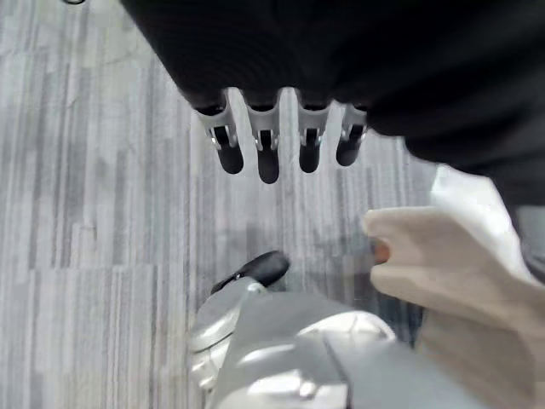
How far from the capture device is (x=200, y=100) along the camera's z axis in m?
0.093

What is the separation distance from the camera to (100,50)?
65.7 centimetres

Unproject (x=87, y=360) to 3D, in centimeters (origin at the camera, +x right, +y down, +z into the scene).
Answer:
(-43.5, 33.3, 58.2)

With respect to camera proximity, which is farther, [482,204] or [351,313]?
[482,204]

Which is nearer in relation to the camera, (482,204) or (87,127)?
(482,204)

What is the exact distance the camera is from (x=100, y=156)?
63.0 cm

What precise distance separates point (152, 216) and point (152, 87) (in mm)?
322

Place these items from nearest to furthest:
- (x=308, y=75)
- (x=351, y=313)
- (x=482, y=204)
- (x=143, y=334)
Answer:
(x=308, y=75)
(x=351, y=313)
(x=482, y=204)
(x=143, y=334)

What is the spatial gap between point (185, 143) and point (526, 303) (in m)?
0.650

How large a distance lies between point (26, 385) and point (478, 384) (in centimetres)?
87.3

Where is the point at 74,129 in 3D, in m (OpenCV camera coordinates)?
(-0.507, -0.204, 0.639)

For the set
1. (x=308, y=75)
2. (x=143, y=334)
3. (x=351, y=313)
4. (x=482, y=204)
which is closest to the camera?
(x=308, y=75)

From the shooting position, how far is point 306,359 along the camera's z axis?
0.531 ft

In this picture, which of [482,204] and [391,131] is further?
[482,204]

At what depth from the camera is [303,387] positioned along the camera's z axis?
14.3 cm

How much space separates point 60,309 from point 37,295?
0.219ft

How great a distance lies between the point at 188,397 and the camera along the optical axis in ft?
1.875

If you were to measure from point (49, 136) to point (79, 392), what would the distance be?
1.985 ft

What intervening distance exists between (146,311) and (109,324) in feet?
0.292

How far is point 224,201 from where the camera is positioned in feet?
2.015

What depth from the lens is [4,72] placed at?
66.0 cm

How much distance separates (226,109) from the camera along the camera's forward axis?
0.375 ft

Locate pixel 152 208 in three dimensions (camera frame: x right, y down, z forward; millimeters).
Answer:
(-302, -9, 615)
